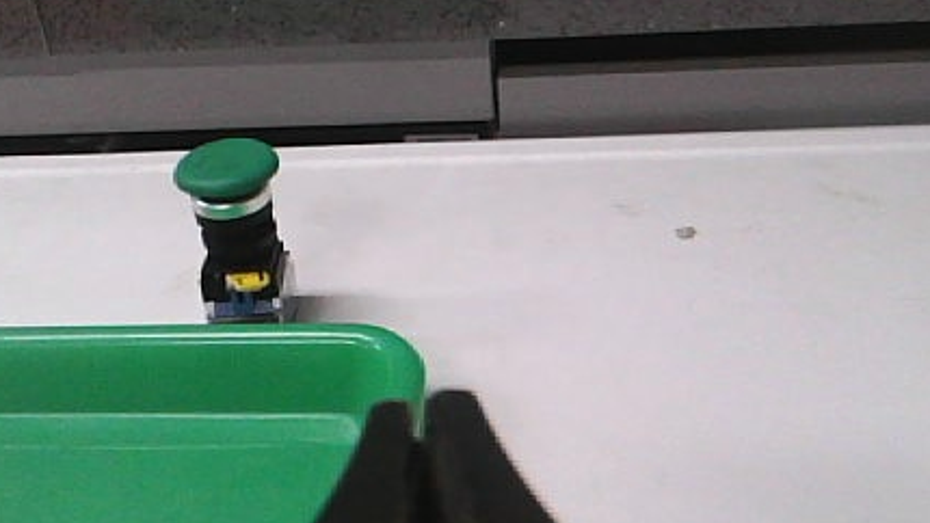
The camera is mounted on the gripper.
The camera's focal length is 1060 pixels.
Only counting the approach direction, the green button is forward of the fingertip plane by 266 millimeters.
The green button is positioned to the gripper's left.
